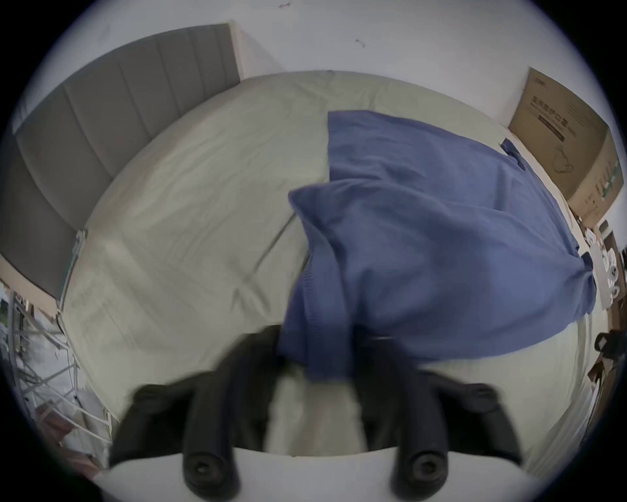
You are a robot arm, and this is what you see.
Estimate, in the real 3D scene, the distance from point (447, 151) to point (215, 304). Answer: 13.0 in
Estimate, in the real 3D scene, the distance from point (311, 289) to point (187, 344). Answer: 3.9 in
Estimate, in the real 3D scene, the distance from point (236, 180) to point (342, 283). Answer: 6.0 in
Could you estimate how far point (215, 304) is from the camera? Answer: 4.5 in
